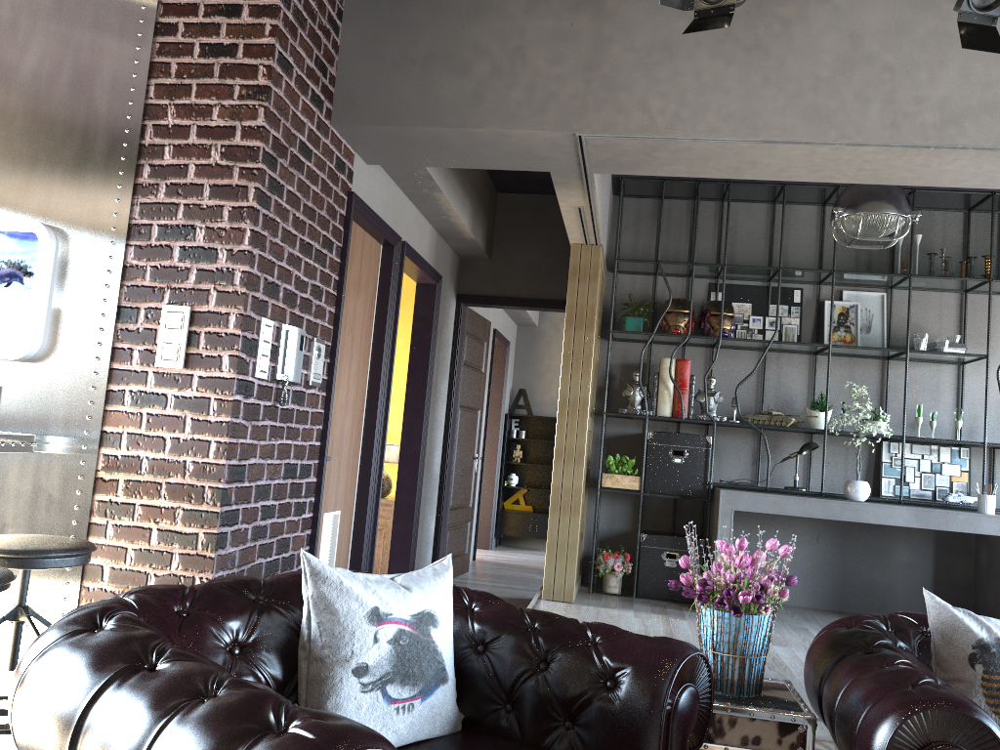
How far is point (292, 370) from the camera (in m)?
3.984
